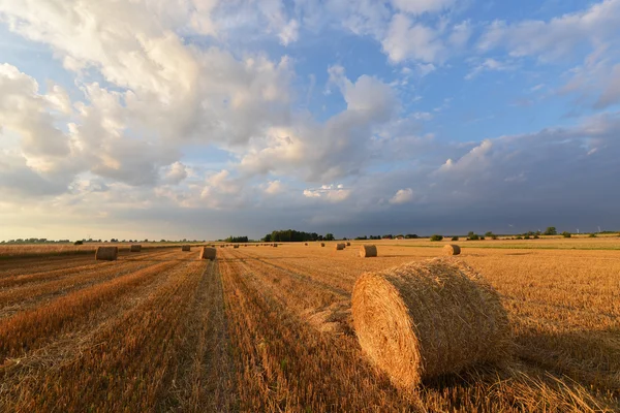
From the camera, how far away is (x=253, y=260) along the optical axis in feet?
88.0

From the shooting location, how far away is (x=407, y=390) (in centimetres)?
401

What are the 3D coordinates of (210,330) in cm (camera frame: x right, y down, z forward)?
(-229, 286, 669)

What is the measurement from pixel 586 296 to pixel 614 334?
13.2ft

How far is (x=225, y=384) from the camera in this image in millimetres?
4160

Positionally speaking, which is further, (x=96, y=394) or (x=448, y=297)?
(x=448, y=297)

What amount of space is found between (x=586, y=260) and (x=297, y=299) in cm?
2093

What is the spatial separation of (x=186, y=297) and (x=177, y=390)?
6631mm

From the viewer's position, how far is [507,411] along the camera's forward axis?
10.9 ft

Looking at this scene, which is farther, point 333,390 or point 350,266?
point 350,266

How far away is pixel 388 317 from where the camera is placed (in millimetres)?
4855

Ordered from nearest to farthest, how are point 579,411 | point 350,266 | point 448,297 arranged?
1. point 579,411
2. point 448,297
3. point 350,266

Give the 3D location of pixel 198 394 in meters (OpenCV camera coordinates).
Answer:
(-1.48, 2.50, 3.87)

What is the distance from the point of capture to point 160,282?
44.0 feet

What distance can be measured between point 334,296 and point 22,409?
7.67m

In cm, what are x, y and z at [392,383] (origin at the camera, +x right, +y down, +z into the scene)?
(122, 263, 433)

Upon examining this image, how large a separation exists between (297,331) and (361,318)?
1.56 m

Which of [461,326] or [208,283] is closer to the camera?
[461,326]

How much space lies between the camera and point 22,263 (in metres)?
23.8

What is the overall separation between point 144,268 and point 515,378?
2029 cm

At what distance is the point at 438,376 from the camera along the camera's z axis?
432 centimetres

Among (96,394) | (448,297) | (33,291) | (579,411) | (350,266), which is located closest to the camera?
(579,411)

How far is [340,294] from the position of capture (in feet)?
33.2
